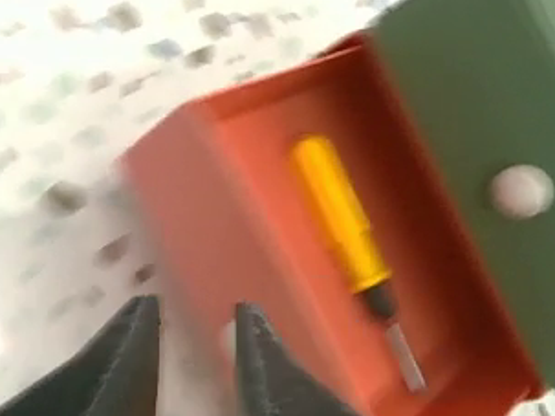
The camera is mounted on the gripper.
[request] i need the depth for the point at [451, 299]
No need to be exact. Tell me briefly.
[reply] Around 16 inches.
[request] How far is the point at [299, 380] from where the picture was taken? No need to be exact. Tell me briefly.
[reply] About 4 inches from the camera.
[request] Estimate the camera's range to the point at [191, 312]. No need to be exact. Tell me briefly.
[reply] The depth is 16 inches.
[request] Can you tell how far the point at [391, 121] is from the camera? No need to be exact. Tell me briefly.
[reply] 17 inches, roughly.
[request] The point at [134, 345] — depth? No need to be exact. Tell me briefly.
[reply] 4 inches from the camera.
